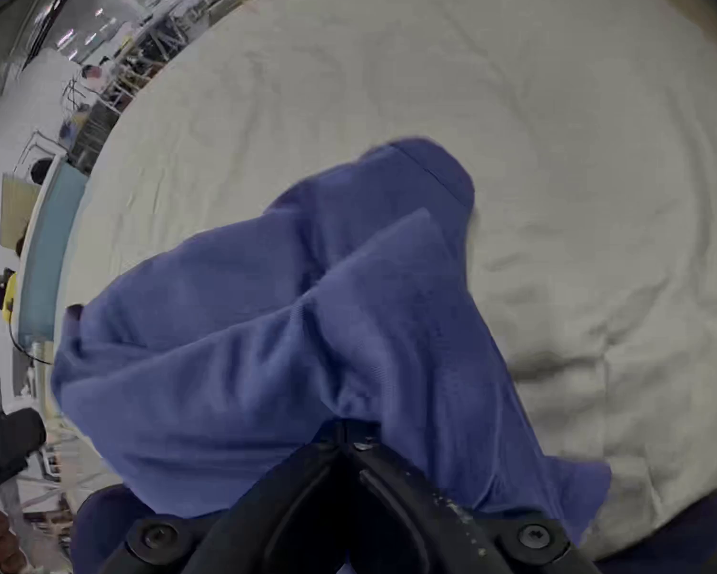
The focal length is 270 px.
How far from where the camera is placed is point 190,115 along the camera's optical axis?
24.1 cm

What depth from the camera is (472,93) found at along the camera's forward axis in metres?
0.116

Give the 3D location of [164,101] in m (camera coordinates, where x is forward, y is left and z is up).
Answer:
(0.331, 0.346, 0.347)

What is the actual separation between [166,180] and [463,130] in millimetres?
266

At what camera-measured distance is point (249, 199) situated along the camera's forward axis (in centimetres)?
15.4

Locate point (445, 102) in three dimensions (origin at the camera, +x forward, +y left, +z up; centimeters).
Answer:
(12.0, -4.7, 10.0)

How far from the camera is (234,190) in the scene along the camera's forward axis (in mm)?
162

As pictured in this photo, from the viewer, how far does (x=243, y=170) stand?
16.4 cm

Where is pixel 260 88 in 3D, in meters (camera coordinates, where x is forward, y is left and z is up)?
(0.191, 0.086, 0.180)

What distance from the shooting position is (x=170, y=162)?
225mm

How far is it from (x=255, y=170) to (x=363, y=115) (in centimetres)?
7.7

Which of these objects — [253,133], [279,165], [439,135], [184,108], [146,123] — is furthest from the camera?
[146,123]

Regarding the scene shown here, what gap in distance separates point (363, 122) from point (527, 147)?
8.7 centimetres

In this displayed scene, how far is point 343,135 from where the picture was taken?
0.454 feet

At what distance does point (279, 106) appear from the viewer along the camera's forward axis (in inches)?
6.70

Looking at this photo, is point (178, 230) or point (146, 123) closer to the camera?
point (178, 230)

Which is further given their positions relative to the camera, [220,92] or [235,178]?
[220,92]

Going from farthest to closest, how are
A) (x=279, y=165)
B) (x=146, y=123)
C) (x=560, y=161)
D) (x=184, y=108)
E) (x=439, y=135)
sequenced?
(x=146, y=123), (x=184, y=108), (x=279, y=165), (x=439, y=135), (x=560, y=161)

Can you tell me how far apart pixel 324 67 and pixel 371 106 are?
7.8cm

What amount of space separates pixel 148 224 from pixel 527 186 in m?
0.302

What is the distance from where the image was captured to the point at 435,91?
0.408 feet

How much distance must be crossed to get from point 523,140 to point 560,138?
0.067 feet
